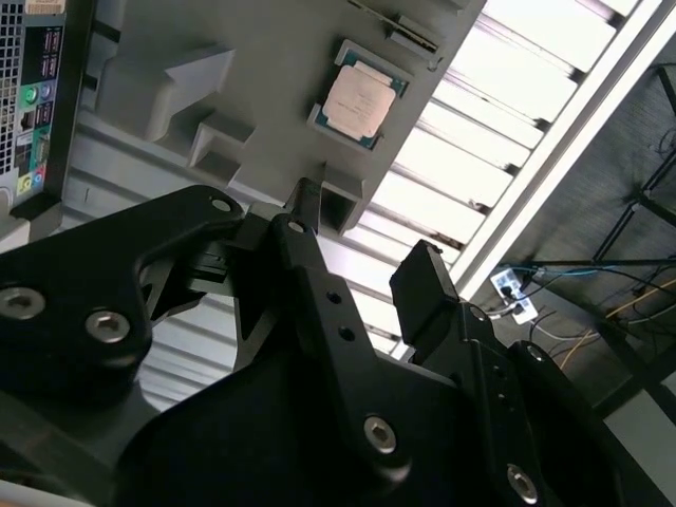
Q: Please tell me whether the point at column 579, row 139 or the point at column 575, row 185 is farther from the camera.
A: the point at column 575, row 185
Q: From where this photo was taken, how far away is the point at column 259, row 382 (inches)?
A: 2.8 inches
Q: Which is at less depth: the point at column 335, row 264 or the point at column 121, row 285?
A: the point at column 121, row 285
